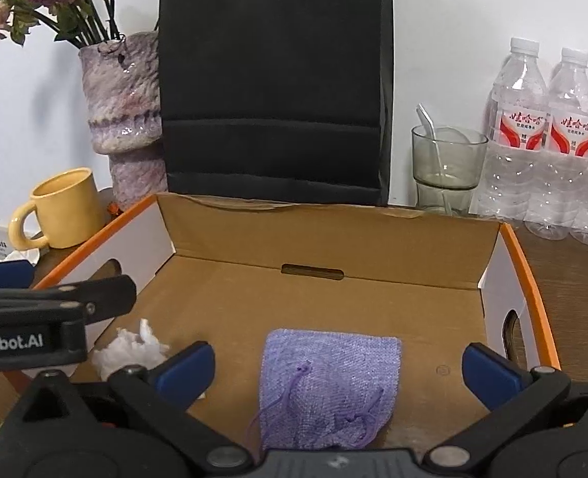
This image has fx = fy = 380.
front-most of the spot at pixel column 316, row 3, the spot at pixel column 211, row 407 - The spot at pixel column 211, row 407.
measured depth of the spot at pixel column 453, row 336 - 10.4 inches.
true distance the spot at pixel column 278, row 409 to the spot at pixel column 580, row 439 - 7.1 inches.
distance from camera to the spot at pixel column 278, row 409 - 8.1 inches.
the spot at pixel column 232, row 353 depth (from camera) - 10.6 inches.
